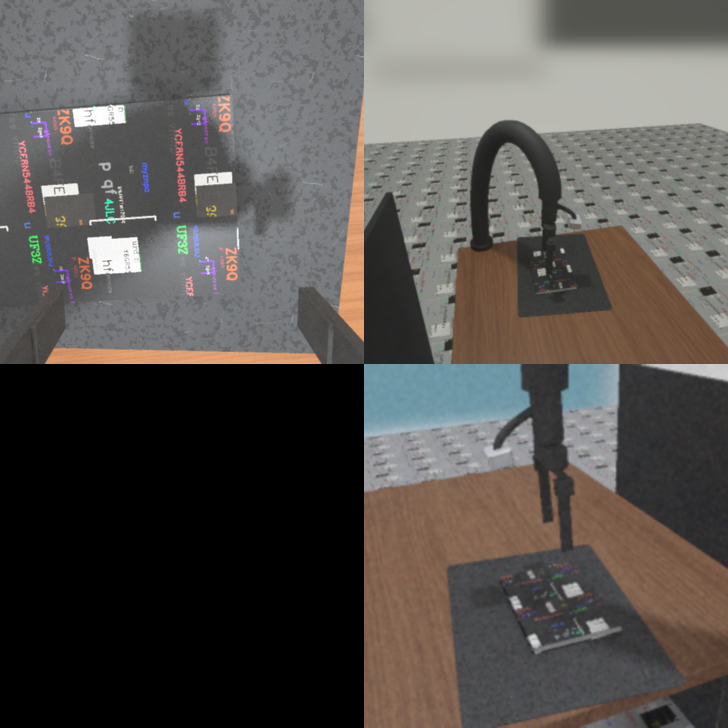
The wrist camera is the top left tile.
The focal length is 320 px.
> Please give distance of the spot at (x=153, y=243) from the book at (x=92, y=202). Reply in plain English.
Looks like 51 mm.
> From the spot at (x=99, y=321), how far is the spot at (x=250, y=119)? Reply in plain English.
It comes to 190 mm.
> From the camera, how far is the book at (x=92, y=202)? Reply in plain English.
It's roughly 217 mm from the lens.
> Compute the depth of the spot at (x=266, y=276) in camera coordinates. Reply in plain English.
Looks like 242 mm.
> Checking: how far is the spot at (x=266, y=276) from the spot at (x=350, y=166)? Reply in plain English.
roughly 99 mm
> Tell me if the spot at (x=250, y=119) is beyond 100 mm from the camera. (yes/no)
yes
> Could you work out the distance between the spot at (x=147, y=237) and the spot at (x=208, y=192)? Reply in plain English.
Roughly 53 mm in a straight line.
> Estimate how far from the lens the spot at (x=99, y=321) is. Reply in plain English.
Close to 247 mm.
